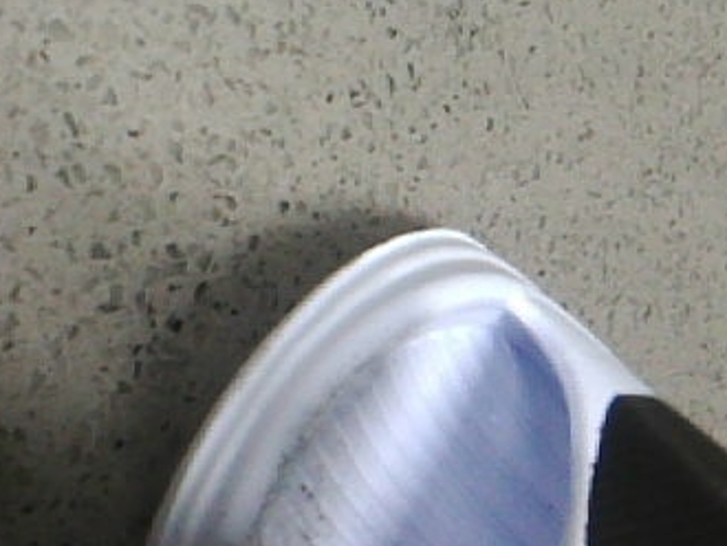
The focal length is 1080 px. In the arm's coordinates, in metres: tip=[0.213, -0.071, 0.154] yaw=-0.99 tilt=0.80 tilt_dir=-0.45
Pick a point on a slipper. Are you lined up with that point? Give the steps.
Slipper: at (395, 533)
Where the gripper would land if it went straight down: (207, 441)
Offset right in the picture ≈ 0.047 m
Offset up in the picture ≈ -0.023 m
Picture right, in the arm's axes = (cos(yaw), sin(yaw)) = (cos(-0.99), sin(-0.99)) = (0.549, -0.836)
Picture up, in the arm's axes = (-sin(yaw), cos(yaw)) = (0.836, 0.549)
Move = offset right × picture right + offset up × picture up = 0.047 × (0.549, -0.836) + (-0.023) × (0.836, 0.549) = (0.007, -0.052) m
Goal = tip + move = (0.213, -0.071) + (0.007, -0.052) = (0.220, -0.123) m
Distance to move = √(0.007² + (-0.052)²) = 0.052 m
Lined up (within 0.02 m)? 0.052 ≥ 0.02, so no
